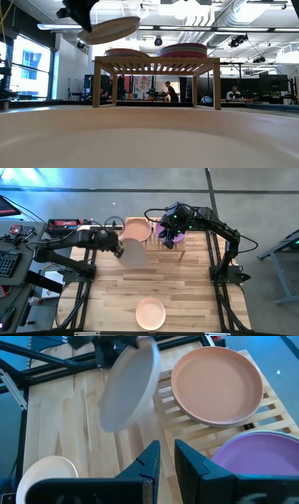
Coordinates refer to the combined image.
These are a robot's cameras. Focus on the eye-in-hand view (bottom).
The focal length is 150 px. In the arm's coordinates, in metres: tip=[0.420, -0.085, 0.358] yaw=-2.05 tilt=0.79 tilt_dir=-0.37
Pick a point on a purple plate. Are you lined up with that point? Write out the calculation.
Purple plate: pixel (257, 457)
Where the gripper would land if lowered vertically: (169, 477)
Gap right in the picture ≈ 0.147 m
Gap up in the picture ≈ 0.018 m
Picture right, in the arm's axes = (cos(yaw), sin(yaw)) = (cos(-2.05), sin(-2.05)) = (-0.461, -0.887)
Picture up, in the arm's axes = (-sin(yaw), cos(yaw)) = (0.887, -0.461)
Move = gap right * picture right + gap up * picture up = 0.147 * (-0.461, -0.887) + 0.018 * (0.887, -0.461) = (-0.052, -0.139) m
Target = tip + move = (0.420, -0.085) + (-0.052, -0.139) = (0.368, -0.224) m
Length of the move = sqrt((-0.052)^2 + (-0.139)^2) = 0.148 m
Lined up (within 0.02 m)? 0.148 >= 0.02, so no
